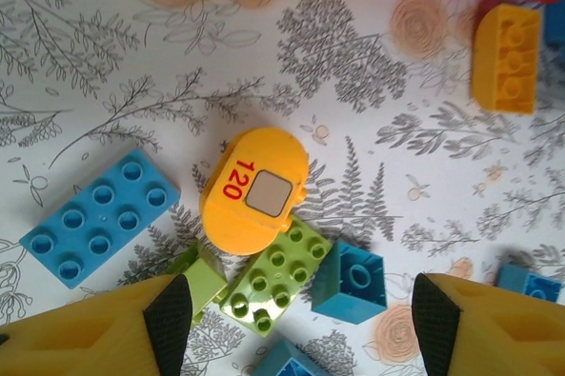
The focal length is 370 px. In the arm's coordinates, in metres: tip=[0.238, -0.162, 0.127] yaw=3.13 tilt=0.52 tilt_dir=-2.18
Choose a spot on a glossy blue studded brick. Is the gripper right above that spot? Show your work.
Glossy blue studded brick: at (285, 365)
Going straight down, the gripper lands at: (246, 225)
Offset right in the image ≈ 0.020 m
Offset up in the image ≈ -0.077 m
Image right, in the arm's axes = (cos(yaw), sin(yaw)) = (cos(3.13), sin(3.13)) = (-1.000, 0.012)
Image up, in the arm's axes = (-sin(yaw), cos(yaw)) = (-0.012, -1.000)
Move = offset right · image right + offset up · image up = 0.020 · (-1.000, 0.012) + (-0.077) · (-0.012, -1.000) = (-0.019, 0.077) m
New position = tip + move = (0.238, -0.162) + (-0.019, 0.077) = (0.219, -0.085) m
Distance to move = √((-0.019)² + 0.077²) = 0.079 m
Lined up (within 0.02 m)? 0.079 ≥ 0.02, so no
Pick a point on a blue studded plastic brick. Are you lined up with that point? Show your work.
Blue studded plastic brick: at (73, 243)
Going straight down, the gripper lands at: (246, 225)
Offset right in the image ≈ -0.076 m
Offset up in the image ≈ -0.006 m
Image right, in the arm's axes = (cos(yaw), sin(yaw)) = (cos(3.13), sin(3.13)) = (-1.000, 0.012)
Image up, in the arm's axes = (-sin(yaw), cos(yaw)) = (-0.012, -1.000)
Move = offset right · image right + offset up · image up = -0.076 · (-1.000, 0.012) + (-0.006) · (-0.012, -1.000) = (0.076, 0.005) m
New position = tip + move = (0.238, -0.162) + (0.076, 0.005) = (0.314, -0.157) m
Distance to move = √(0.076² + 0.005²) = 0.076 m
Lined up (within 0.02 m)? 0.076 ≥ 0.02, so no
